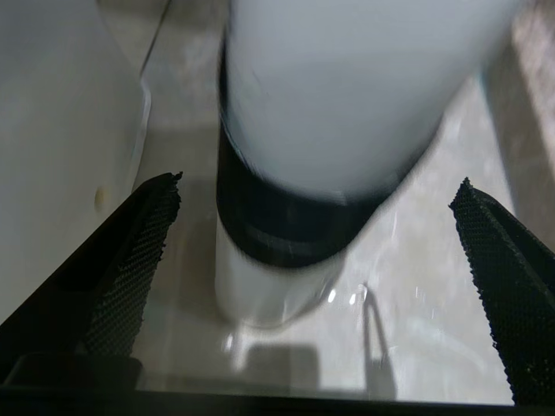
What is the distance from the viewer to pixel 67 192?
0.201 meters

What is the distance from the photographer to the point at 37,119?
173mm

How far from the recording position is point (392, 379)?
0.816 ft

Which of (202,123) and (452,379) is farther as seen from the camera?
(202,123)

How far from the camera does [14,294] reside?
16.6 centimetres

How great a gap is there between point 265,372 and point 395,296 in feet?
0.369

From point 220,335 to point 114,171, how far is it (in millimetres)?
135

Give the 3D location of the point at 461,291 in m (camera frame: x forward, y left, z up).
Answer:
(0.289, -0.144, -0.065)

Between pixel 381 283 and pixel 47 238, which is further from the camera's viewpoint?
pixel 381 283

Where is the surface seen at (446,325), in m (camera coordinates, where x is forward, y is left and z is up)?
(0.274, -0.125, -0.087)

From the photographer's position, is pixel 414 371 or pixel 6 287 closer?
pixel 6 287

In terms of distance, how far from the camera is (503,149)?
356 millimetres

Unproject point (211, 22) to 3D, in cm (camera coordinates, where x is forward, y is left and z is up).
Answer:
(38.5, 6.8, 19.2)

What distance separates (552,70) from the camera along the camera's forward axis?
35.0 centimetres

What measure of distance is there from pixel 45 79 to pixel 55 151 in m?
0.034

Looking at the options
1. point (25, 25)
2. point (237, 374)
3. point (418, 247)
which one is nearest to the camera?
point (25, 25)

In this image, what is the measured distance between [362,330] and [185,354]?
12.2 centimetres

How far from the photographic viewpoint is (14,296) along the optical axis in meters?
0.165

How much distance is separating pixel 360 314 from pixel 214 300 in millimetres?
105

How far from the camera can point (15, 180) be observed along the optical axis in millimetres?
161

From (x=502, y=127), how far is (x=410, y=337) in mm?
237

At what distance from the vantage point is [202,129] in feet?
1.061

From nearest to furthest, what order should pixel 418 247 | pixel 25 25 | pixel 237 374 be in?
pixel 25 25
pixel 237 374
pixel 418 247
